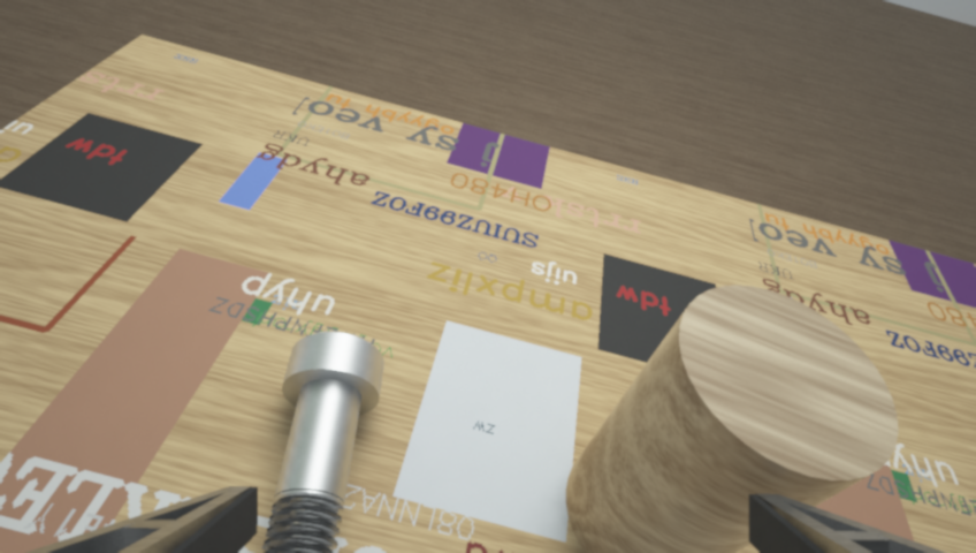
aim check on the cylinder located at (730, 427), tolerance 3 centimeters no
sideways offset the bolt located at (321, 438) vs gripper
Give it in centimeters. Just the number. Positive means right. -5.2
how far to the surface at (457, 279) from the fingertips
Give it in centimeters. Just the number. 14.0
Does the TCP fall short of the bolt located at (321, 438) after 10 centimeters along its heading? no
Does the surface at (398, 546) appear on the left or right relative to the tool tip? left
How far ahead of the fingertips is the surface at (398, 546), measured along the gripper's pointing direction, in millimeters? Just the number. 55
